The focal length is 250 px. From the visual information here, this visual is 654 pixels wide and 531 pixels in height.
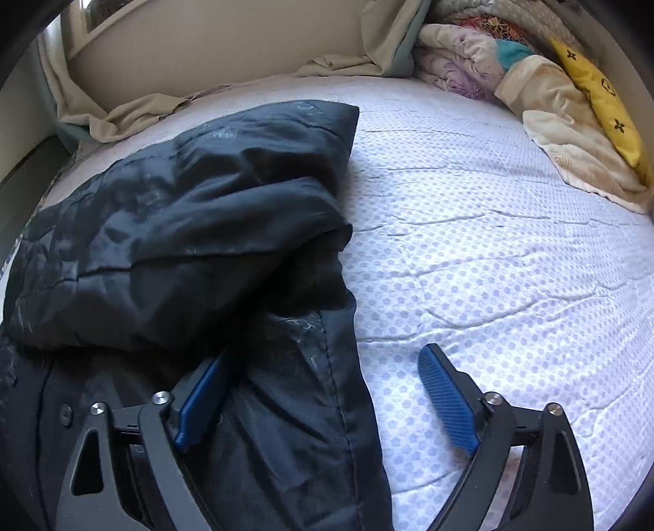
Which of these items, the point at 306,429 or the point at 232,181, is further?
the point at 232,181

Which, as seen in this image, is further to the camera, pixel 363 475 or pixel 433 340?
pixel 433 340

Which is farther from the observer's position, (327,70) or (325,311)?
(327,70)

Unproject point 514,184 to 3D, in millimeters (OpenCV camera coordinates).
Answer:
(175, -88, 169)

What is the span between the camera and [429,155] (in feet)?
0.648

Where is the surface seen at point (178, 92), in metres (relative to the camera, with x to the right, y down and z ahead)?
(-0.493, -0.644, 0.581)

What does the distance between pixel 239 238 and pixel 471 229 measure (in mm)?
136

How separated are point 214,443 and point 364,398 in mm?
60

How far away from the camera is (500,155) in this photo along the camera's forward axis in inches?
7.86

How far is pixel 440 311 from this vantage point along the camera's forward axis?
0.112m

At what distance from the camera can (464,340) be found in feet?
0.332

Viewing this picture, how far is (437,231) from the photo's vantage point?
0.470ft

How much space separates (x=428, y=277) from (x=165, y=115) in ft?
2.607

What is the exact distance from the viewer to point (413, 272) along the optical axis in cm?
12.9

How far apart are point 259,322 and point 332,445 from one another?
0.055 m

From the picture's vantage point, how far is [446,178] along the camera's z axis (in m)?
0.175

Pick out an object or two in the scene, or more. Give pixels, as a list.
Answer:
- yellow cushion (601,94)

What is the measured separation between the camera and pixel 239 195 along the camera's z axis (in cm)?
9.9
